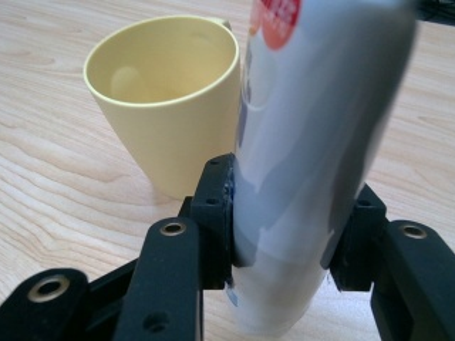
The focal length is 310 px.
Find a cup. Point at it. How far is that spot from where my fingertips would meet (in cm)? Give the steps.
Where the fingertips would meet: at (274, 188), depth ≈ 11.2 cm
Cup: at (161, 71), depth ≈ 21.6 cm
Forward = object depth − fingertip depth = 21.6 − 11.2 = 10.4 cm
Right of the fingertips ≈ -7.1 cm
Down from the fingertips ≈ -7.6 cm
Distance = √(forward² + right² + down²) = √(10.4² + (-7.1)² + (-7.6)²) = 14.7 cm
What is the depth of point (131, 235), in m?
0.217
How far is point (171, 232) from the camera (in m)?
0.073
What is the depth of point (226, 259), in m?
0.081
